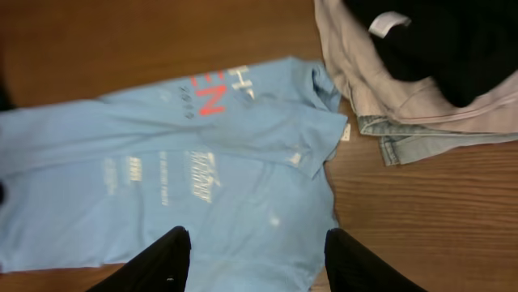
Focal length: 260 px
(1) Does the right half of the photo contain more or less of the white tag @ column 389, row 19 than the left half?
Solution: more
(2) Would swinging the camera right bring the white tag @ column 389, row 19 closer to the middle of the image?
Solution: yes
